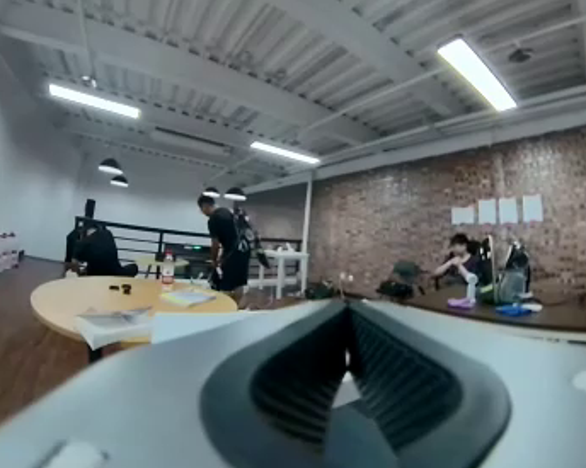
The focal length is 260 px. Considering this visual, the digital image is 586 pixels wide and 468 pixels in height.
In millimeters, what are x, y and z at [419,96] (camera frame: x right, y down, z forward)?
(1303, -1415, 2202)

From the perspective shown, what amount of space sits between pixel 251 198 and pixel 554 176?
5.523 metres

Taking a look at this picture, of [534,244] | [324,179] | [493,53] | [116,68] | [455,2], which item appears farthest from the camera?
[324,179]

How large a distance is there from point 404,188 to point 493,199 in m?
1.360

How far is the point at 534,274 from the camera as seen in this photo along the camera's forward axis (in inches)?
85.35

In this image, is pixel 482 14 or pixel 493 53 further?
pixel 493 53

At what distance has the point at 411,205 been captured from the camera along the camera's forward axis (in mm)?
3533

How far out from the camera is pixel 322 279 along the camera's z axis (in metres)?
5.149

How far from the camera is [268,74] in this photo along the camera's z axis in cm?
265.8

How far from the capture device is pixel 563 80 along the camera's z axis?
5.280 ft

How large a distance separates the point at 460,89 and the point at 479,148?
2.764 ft

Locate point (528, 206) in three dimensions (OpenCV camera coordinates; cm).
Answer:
(264.4, -18.1, 219.1)

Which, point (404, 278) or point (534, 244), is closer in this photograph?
point (534, 244)

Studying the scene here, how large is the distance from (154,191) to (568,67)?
6.823m

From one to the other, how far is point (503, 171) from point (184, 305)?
3.415 metres

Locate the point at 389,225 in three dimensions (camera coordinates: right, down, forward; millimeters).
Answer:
(1496, -100, 3870)

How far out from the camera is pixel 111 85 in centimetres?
308.7

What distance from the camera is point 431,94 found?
86.98 inches

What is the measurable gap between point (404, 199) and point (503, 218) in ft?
4.864

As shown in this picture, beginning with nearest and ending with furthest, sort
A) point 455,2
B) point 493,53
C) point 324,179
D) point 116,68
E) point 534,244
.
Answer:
point 455,2 < point 493,53 < point 534,244 < point 116,68 < point 324,179

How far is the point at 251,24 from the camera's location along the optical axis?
1869 mm

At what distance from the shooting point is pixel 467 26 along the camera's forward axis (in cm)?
139.8

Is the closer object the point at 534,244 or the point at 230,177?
the point at 534,244
